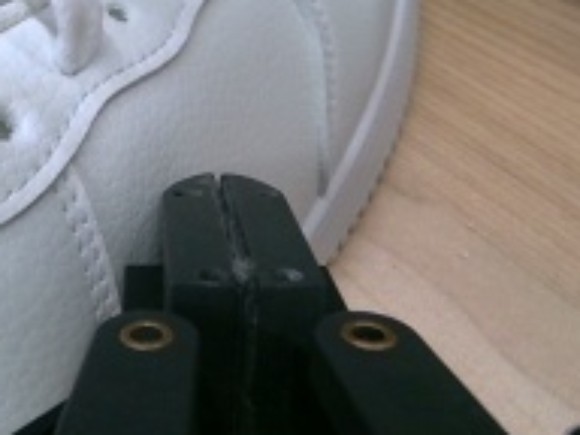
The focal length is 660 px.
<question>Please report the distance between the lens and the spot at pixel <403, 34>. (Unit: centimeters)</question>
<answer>18.1 centimeters</answer>
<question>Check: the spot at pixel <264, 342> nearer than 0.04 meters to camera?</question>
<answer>no</answer>
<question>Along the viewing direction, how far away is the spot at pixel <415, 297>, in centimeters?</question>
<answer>16.6 centimeters</answer>
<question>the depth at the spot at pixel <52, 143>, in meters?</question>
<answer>0.089 meters</answer>
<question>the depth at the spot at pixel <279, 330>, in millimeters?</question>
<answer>81 millimeters</answer>
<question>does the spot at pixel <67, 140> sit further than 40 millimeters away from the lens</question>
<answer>yes</answer>
